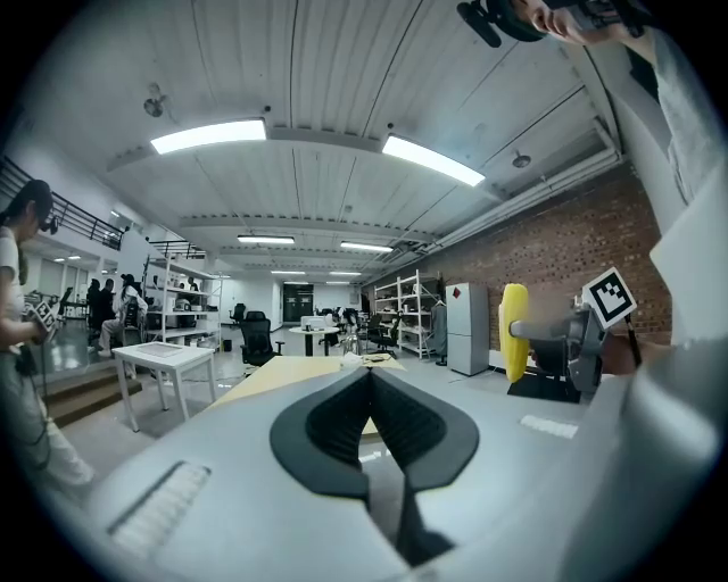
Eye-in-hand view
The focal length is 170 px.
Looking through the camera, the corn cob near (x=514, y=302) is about 0.224 m away.
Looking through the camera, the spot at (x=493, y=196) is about 1.951 m away.
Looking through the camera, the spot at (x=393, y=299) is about 4.956 m away.
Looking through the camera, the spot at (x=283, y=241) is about 3.203 m away.
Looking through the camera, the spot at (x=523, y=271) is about 2.020 m away.
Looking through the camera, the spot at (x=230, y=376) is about 2.258 m away.
